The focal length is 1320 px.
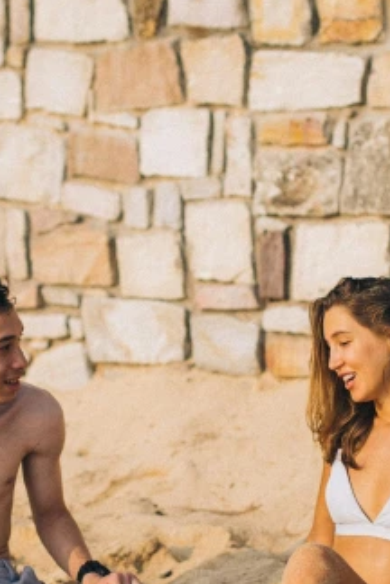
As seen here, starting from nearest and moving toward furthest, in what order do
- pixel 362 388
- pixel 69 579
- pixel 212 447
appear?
pixel 362 388 → pixel 69 579 → pixel 212 447

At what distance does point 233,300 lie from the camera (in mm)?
6340

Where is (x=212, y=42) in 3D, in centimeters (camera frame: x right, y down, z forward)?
(8, -118, 641)

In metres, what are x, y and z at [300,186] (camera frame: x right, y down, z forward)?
(0.49, -0.48, 6.19)

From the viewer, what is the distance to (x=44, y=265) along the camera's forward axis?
22.0ft

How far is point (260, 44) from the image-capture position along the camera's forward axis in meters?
6.34

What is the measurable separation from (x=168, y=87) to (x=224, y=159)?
45 cm

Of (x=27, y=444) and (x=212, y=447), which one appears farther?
(x=212, y=447)

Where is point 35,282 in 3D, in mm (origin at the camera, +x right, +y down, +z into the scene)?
(-810, -49, 6726)

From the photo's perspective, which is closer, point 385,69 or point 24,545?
point 24,545

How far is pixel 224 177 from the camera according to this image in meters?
6.36

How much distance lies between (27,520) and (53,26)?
8.79 feet

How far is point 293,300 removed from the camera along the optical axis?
626cm

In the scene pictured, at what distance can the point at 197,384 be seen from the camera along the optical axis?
6347 millimetres

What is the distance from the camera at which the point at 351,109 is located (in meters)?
6.16

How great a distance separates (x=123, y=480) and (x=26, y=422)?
1819 mm

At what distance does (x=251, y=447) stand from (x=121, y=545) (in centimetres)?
113

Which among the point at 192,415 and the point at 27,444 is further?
the point at 192,415

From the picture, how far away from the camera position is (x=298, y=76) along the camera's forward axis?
6.24m

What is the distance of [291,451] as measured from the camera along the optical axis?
5.69 metres

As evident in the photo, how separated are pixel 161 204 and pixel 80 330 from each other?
2.53 ft

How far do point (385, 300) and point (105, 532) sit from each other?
1.96 metres

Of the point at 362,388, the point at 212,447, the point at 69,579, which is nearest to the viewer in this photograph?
the point at 362,388
